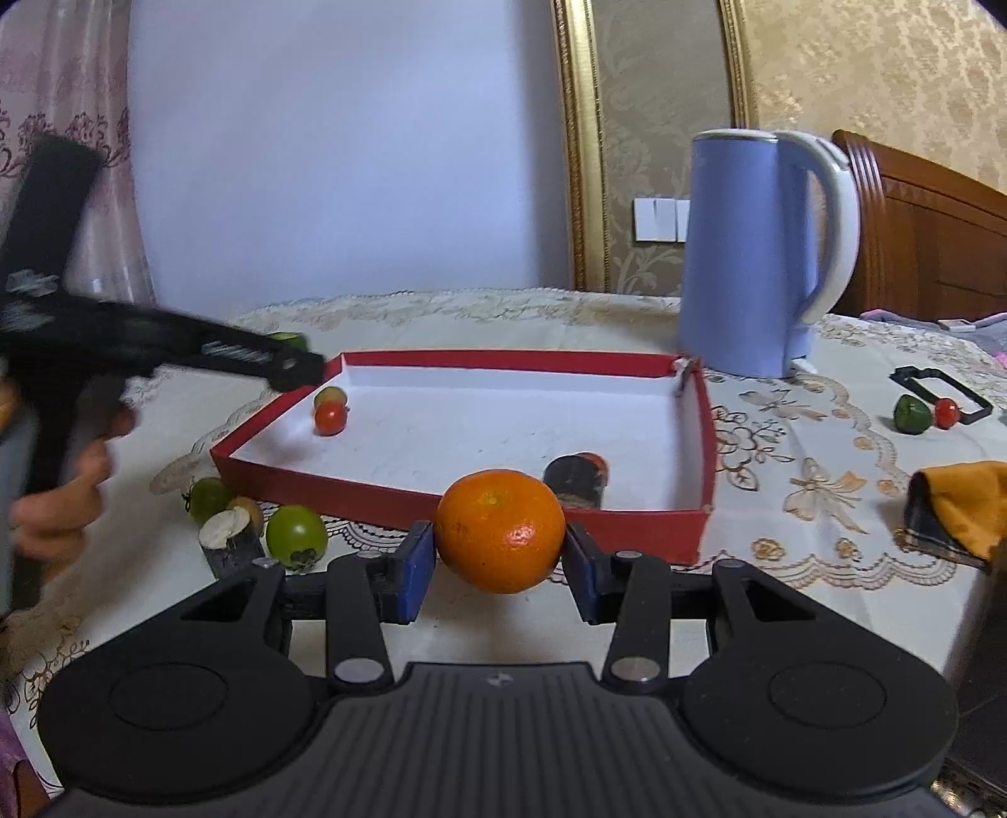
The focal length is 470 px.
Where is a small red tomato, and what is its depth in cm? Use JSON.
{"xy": [331, 417], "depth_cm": 34.8}
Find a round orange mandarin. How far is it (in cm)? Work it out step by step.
Position in the image: (501, 530)
Endpoints: (435, 532), (565, 532)
Size in the image = 565 - 435 = 130 px
True size ≈ 3.7 cm
Distance from the camera = focal length * true size / size in the image = 470 * 3.7 / 130 = 13.4 cm
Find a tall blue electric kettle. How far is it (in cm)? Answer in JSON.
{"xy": [752, 258], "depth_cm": 35.2}
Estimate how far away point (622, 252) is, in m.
0.889
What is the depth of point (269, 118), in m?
0.886
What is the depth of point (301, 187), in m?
0.968
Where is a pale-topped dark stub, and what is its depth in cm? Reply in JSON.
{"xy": [230, 545], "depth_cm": 20.9}
